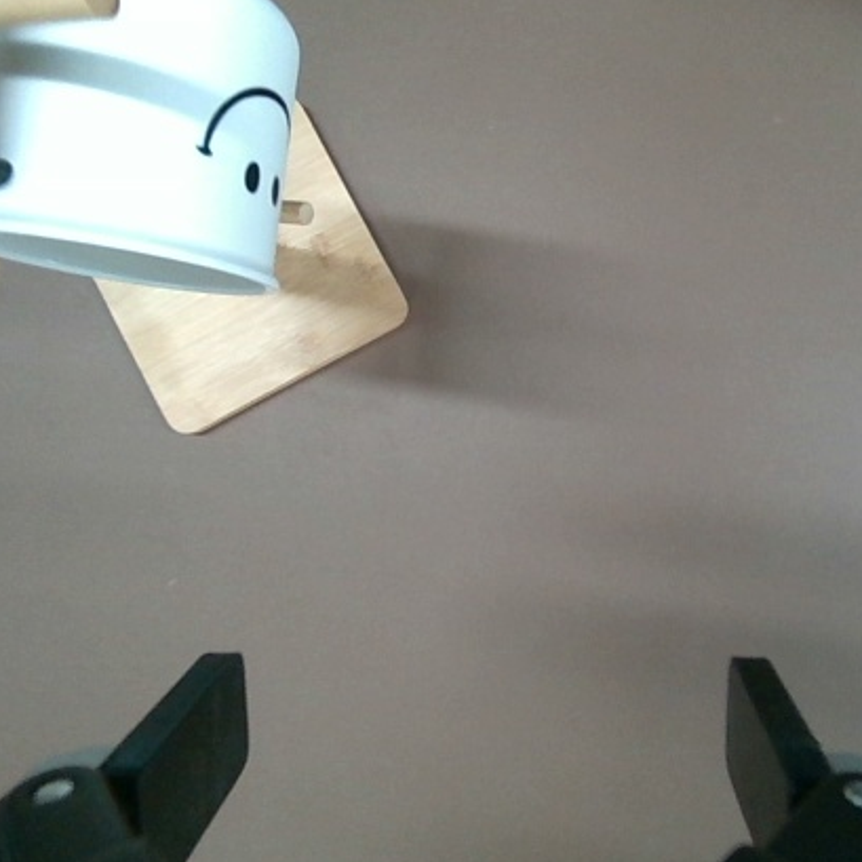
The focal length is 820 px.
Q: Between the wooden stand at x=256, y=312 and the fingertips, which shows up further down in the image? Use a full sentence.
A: In the image, the fingertips appear further down.
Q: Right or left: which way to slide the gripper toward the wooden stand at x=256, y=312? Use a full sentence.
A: Compared with the jaws, the wooden stand at x=256, y=312 is off to the left.
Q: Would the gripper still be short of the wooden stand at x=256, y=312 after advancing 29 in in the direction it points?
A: no
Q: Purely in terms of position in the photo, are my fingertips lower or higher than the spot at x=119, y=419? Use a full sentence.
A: The fingertips are lower in the photo.
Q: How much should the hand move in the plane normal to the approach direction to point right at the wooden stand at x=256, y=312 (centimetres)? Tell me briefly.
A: Move the gripper 16 cm left and 8 cm up.
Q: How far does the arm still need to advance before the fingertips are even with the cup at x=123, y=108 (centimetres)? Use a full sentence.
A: The cup at x=123, y=108 lies ahead of the gripper tips, along the gripper axis, by 6 cm.
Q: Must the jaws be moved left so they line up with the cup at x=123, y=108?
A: yes
